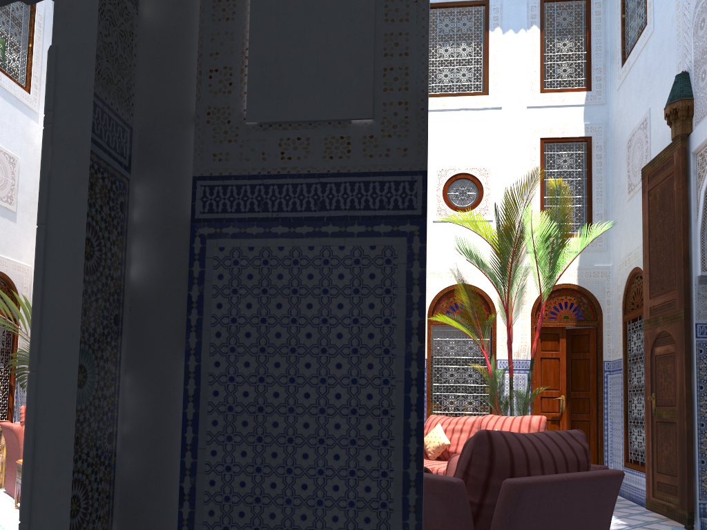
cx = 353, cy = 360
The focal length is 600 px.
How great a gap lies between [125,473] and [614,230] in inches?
211

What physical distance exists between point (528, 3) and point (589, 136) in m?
1.46

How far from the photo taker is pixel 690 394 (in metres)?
3.78

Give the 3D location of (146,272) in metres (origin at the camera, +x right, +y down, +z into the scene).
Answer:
(-0.42, -0.18, 1.24)

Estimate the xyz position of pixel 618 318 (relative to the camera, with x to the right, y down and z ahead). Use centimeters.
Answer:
(235, -37, 536)

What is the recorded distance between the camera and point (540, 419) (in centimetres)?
419

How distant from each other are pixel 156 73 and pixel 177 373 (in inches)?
24.9

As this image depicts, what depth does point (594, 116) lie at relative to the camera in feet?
18.8

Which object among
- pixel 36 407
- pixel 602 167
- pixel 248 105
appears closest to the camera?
pixel 36 407

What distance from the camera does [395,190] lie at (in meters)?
1.17

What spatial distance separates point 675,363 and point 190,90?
144 inches

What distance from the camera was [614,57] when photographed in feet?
18.3

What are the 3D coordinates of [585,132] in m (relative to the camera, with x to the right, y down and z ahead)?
(2.19, -2.16, 5.72)

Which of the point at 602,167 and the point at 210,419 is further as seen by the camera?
the point at 602,167

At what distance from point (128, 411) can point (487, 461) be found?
3.32 feet

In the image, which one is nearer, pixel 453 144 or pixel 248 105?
pixel 248 105

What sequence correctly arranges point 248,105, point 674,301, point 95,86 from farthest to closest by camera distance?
1. point 674,301
2. point 248,105
3. point 95,86

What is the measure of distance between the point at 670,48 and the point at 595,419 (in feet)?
9.94

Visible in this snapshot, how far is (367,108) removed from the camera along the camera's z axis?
1.19 metres

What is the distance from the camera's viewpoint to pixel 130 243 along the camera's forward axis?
1.24 meters

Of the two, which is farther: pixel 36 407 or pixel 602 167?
pixel 602 167

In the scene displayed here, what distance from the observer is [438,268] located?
19.0 ft

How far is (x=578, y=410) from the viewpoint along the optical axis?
18.5ft
